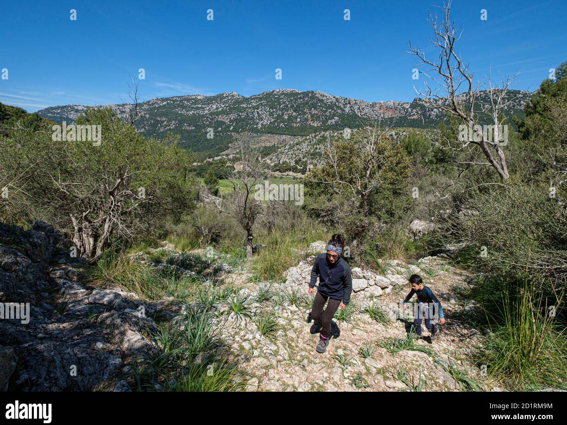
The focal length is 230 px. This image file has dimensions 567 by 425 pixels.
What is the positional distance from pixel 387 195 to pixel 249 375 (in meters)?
6.39

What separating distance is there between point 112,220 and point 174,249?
817 cm

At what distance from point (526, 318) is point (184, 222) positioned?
16538mm

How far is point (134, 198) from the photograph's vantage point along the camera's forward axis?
720 centimetres

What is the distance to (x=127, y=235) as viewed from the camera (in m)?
6.96

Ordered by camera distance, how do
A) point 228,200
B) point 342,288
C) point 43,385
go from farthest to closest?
point 228,200 > point 342,288 > point 43,385

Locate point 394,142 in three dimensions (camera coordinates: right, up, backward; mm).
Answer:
(9834, 6188, -20825)

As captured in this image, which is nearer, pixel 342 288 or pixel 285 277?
pixel 342 288

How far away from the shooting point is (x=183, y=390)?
2412 mm

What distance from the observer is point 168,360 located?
284cm

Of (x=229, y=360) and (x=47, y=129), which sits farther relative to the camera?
(x=47, y=129)

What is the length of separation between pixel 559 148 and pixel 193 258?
37.7 ft

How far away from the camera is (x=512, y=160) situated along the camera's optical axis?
12289mm

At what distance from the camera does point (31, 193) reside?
6198mm

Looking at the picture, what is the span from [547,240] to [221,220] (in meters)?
14.8

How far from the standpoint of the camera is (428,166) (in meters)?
26.4

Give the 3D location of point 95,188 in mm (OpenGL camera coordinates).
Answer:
(-4771, 615, -5751)

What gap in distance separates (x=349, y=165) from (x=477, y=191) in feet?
24.6

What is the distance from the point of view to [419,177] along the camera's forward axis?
942 inches

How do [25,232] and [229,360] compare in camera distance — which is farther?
[25,232]

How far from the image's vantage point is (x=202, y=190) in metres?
14.2

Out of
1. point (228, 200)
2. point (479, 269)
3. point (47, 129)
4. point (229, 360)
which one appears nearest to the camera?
point (229, 360)

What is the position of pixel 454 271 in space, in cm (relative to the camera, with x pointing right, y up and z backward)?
(506, -175, -696)
